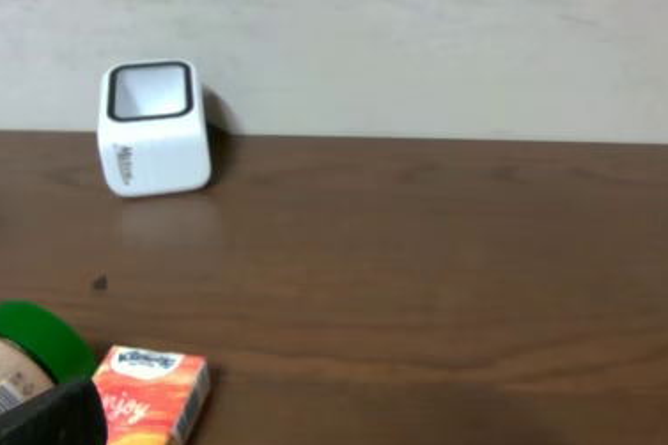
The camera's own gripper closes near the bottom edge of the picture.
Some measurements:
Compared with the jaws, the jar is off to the left.
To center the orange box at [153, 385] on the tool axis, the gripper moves 11 cm to the left and 12 cm down.
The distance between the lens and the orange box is 28 cm.
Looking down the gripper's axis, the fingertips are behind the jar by 13 cm.
